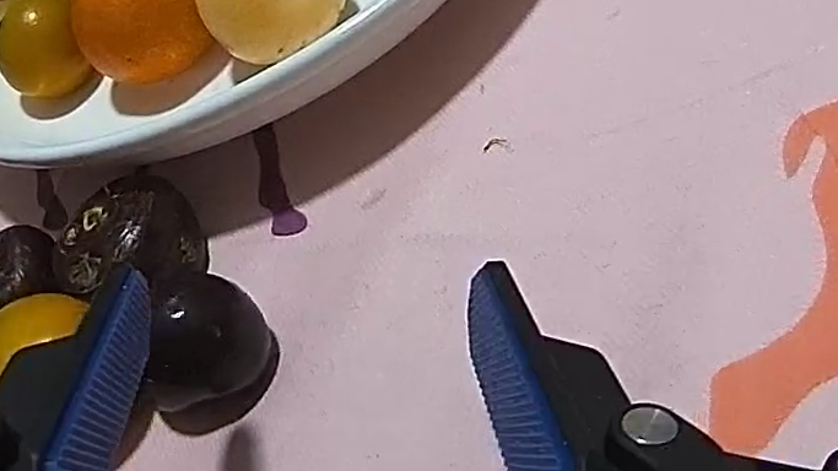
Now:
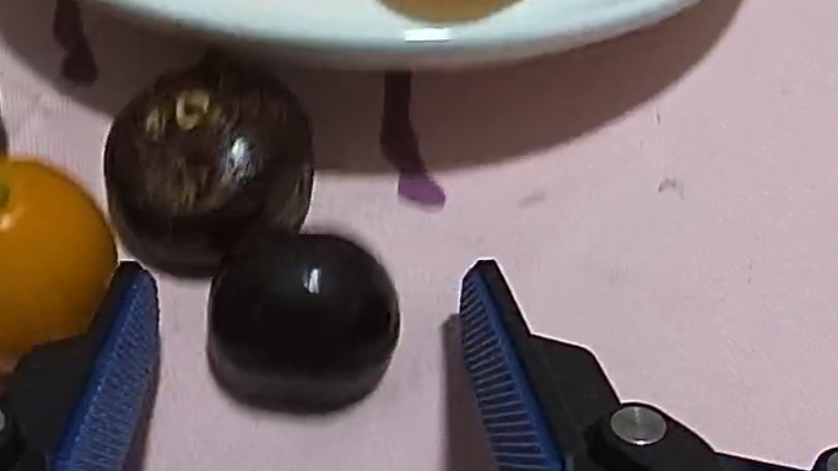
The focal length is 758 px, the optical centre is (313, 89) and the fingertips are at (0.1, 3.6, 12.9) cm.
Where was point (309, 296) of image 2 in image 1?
[178, 324]
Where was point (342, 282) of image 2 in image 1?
[202, 308]
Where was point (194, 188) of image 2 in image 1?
[94, 272]
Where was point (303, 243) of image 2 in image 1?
[169, 287]
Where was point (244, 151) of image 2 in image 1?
[130, 235]
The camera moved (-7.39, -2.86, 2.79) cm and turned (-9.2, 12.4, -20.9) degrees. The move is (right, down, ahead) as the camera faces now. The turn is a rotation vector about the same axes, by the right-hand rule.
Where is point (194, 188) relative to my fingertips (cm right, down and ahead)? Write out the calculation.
Same point in image 1: (94, 272)
Lens distortion: small
Without the rotation = (94, 272) rotated by (9.2, -12.4, 20.9) degrees = (-124, 33)
Parallax in x = -124 − 194 = -318 px
Pixels from centre = -124 − 313 = -437 px
Depth = (focal length × move right − pixels from centre × move ahead) ÷ parallax = (758 × (-7.39) − (-437) × 2.79) ÷ (-318) = (-5601.62 − (-1219.23)) ÷ (-318) = -4382.39 ÷ (-318) = 13.8 cm
Right of the camera = (x − centre x) × depth ÷ focal length = (194 − 313) × 13.8 ÷ 758 = -2.2 cm
Down from the camera = (y − centre y) × depth ÷ focal length = (188 − 89) × 13.8 ÷ 758 = 1.8 cm
Offset = (right, down, depth) − fingertips = (-2.2, 1.8, 13.8) − (0.1, 3.6, 12.9) = (-2.3, -1.8, 0.9) cm
Would closing now pinch that exact spot? maybe
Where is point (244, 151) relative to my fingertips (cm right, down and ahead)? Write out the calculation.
Same point in image 1: (130, 235)
Lens distortion: small
Without the rotation = (130, 235) rotated by (9.2, -12.4, 20.9) degrees = (-72, 10)
Parallax in x = -72 − 244 = -316 px
Pixels from centre = -72 − 313 = -385 px
Depth = (focal length × move right − pixels from centre × move ahead) ÷ parallax = (758 × (-7.39) − (-385) × 2.79) ÷ (-316) = (-5601.62 − (-1074.15)) ÷ (-316) = -4527.47 ÷ (-316) = 14.3 cm
Right of the camera = (x − centre x) × depth ÷ focal length = (244 − 313) × 14.3 ÷ 758 = -1.3 cm
Down from the camera = (y − centre y) × depth ÷ focal length = (151 − 89) × 14.3 ÷ 758 = 1.2 cm
Offset = (right, down, depth) − fingertips = (-1.3, 1.2, 14.3) − (0.1, 3.6, 12.9) = (-1.4, -2.4, 1.4) cm
Would closing now pinch that exact spot? no
